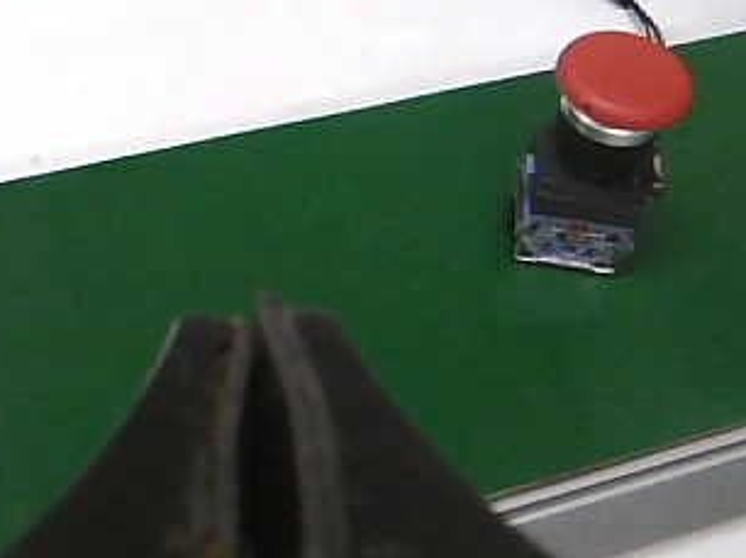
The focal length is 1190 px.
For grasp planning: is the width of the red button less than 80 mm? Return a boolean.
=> True
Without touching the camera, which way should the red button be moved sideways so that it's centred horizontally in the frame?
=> left
